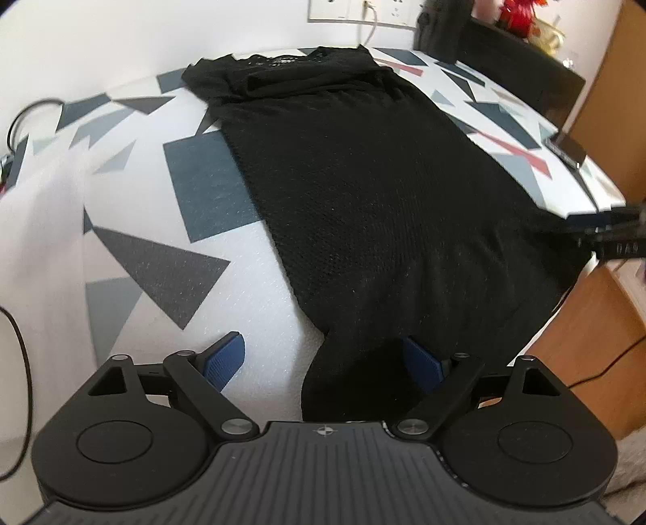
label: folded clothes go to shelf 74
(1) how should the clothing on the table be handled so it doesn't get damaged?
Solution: gently, without stretching or snagging it
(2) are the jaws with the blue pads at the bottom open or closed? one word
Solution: open
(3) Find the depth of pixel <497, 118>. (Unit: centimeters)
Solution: Approx. 40.1cm.
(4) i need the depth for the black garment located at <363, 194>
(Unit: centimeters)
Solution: Approx. 23.2cm.
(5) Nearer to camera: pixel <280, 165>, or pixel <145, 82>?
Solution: Pixel <280, 165>.
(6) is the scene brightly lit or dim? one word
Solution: bright
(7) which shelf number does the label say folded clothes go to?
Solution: folded clothes go to shelf 74.
